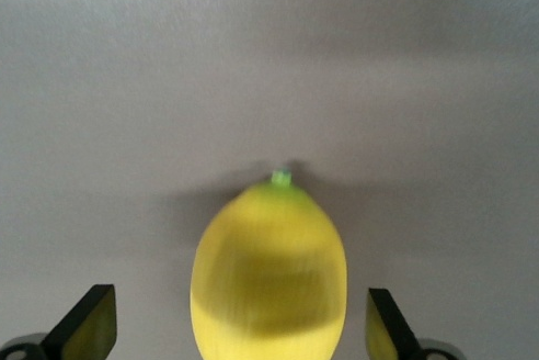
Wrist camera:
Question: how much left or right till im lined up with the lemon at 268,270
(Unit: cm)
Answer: Right: 1.0 cm

